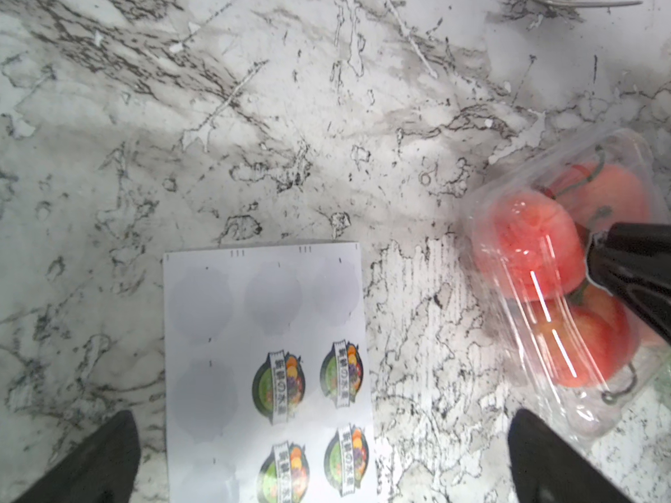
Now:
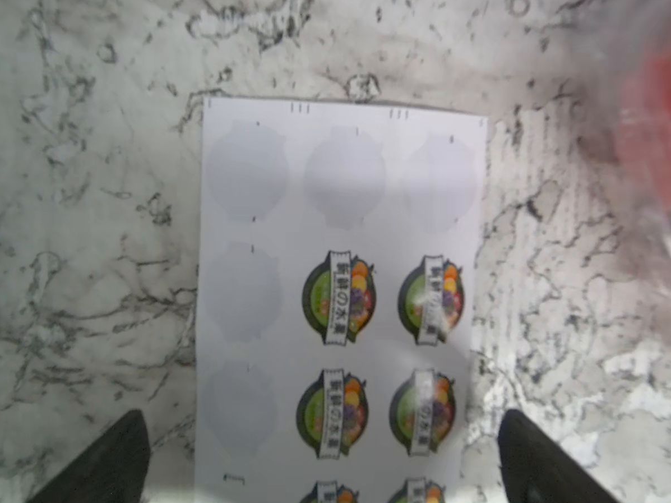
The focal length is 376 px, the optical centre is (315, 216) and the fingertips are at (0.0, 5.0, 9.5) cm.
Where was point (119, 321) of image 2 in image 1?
[155, 391]
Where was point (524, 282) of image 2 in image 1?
[434, 348]
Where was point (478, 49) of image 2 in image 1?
[405, 202]
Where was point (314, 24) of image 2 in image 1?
[312, 179]
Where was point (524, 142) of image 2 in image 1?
[431, 259]
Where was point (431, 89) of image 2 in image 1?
[380, 224]
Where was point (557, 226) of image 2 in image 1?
[450, 311]
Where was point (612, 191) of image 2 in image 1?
[477, 289]
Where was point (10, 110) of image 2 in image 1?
[85, 220]
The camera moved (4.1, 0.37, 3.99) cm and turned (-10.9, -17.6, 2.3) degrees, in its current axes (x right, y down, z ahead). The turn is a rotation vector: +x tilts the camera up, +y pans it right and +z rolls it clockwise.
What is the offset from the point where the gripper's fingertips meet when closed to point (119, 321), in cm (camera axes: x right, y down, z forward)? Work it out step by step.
Match in image 1: (155, 391)
Lens distortion: small
With the camera's turn undone = (155, 391) rotated by (10.9, 17.6, -2.3) degrees = (290, 304)
Shift in x = 290 - 119 = 171 px
Pixels from centre = 290 - 315 = -25 px
Depth = (focal length * move right - pixels from centre * move ahead) / shift = (376 * 4.1 - (-25) * 3.99) / 171 = (1541.6 - (-99.75)) / 171 = 1641.35 / 171 = 9.6 cm
Right of the camera: about -5.0 cm
Down from the camera: about 2.5 cm
Offset = (right, down, depth) - fingertips = (-5.0, 2.5, 9.6) - (0.0, 5.0, 9.5) = (-5.0, -2.5, 0.1) cm
Between the fingers? no
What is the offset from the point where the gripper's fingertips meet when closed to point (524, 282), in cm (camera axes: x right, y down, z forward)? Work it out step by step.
Match in image 1: (434, 348)
Lens distortion: small
With the camera's turn undone = (434, 348) rotated by (10.9, 17.6, -2.3) degrees = (574, 278)
Shift in x = 574 - 524 = 50 px
Pixels from centre = 574 - 315 = 259 px
Depth = (focal length * move right - pixels from centre * move ahead) / shift = (376 * 4.1 - 259 * 3.99) / 50 = (1541.6 - 1033.41) / 50 = 508.19 / 50 = 10.2 cm
Right of the camera = (x - centre x) * depth / focal length = (524 - 315) * 10.2 / 376 = 5.7 cm
Down from the camera = (y - centre y) * depth / focal length = (282 - 216) * 10.2 / 376 = 1.8 cm
Offset = (right, down, depth) - fingertips = (5.7, 1.8, 10.2) - (0.0, 5.0, 9.5) = (5.7, -3.2, 0.7) cm
Between the fingers? no
